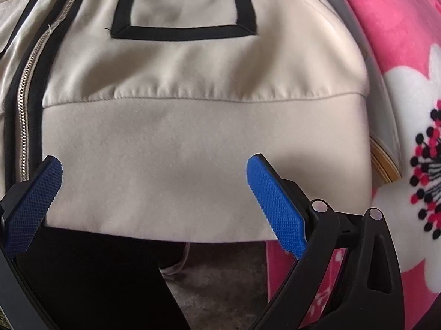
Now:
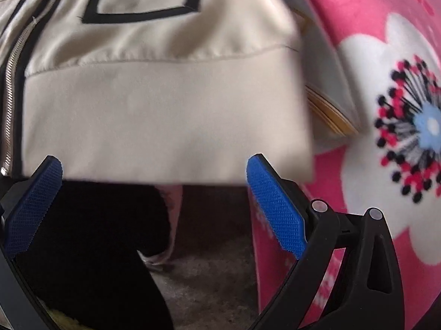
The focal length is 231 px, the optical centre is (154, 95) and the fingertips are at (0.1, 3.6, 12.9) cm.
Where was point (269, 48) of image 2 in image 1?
[341, 93]
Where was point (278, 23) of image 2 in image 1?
[346, 60]
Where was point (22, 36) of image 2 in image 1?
[36, 48]
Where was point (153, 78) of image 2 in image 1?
[212, 121]
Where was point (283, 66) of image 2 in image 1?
[355, 117]
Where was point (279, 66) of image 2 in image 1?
[351, 116]
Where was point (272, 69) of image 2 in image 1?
[343, 118]
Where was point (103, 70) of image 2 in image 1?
[147, 107]
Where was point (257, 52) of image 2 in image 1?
[328, 96]
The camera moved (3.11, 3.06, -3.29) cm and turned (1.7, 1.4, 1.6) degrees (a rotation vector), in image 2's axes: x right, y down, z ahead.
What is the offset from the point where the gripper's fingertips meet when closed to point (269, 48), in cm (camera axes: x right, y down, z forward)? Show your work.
Match in image 1: (341, 93)
Lens distortion: too large to triangulate
Depth ~ 14.9 cm
Right of the camera ~ 8.3 cm
Down from the camera ~ -3.4 cm
From the fingertips = (right, down, depth) - fingertips = (8.3, -3.4, 14.9) - (0.1, 3.6, 12.9) = (8.2, -7.0, 2.0) cm
Between the fingers? no
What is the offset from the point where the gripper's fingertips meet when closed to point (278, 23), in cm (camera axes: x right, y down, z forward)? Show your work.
Match in image 1: (346, 60)
Lens distortion: too large to triangulate
Depth ~ 15.6 cm
Right of the camera ~ 9.7 cm
Down from the camera ~ -5.6 cm
From the fingertips = (right, down, depth) - fingertips = (9.7, -5.6, 15.6) - (0.1, 3.6, 12.9) = (9.6, -9.2, 2.7) cm
Between the fingers? no
